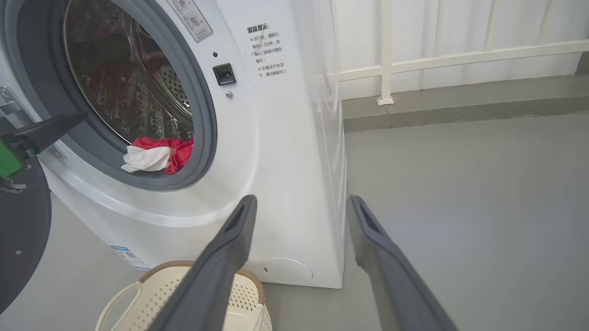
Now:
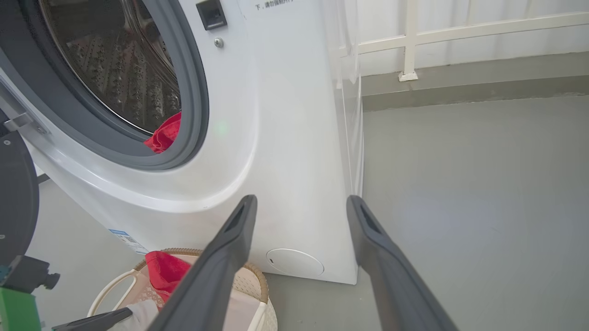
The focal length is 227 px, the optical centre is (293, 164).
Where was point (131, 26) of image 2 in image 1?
[136, 60]
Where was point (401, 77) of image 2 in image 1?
[379, 101]
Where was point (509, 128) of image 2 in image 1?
[474, 146]
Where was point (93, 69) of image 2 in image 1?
[101, 98]
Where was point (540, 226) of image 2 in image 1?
[499, 233]
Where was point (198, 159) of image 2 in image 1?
[204, 180]
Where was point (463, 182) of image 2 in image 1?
[434, 195]
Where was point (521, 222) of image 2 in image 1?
[483, 229]
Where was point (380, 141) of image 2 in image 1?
[362, 159]
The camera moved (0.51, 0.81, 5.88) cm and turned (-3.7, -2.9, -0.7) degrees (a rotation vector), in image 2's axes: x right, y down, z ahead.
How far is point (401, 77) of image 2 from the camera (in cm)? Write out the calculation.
Match in image 1: (379, 101)
Lens distortion: small
Without the rotation = (379, 101) rotated by (3.7, 2.9, 0.7) degrees = (395, 85)
Shift in y = 85 - 77 = 8 px, too small to triangulate
Estimated depth ≈ 79.0 cm
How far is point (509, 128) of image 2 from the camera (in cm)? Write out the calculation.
Match in image 1: (474, 146)
Lens distortion: too large to triangulate
Estimated depth ≈ 61.3 cm
